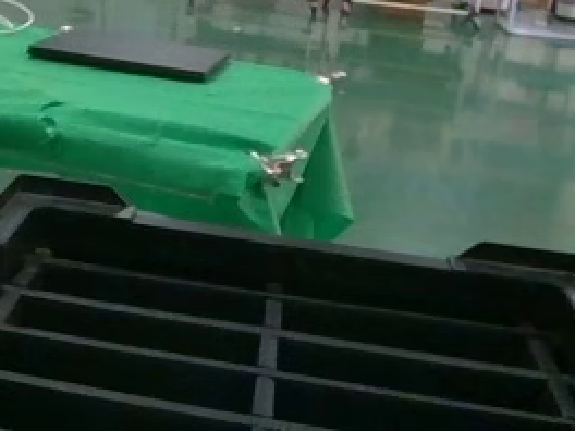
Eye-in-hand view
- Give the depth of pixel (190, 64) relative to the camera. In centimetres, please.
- 148.0 cm.
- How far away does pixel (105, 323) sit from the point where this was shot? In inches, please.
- 17.6 in.
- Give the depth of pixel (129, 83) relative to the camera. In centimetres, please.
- 136.2 cm.
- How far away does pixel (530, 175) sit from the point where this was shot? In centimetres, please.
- 390.5 cm.
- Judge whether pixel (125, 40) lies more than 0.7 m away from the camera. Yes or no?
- Yes.
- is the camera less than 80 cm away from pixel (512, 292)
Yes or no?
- Yes.
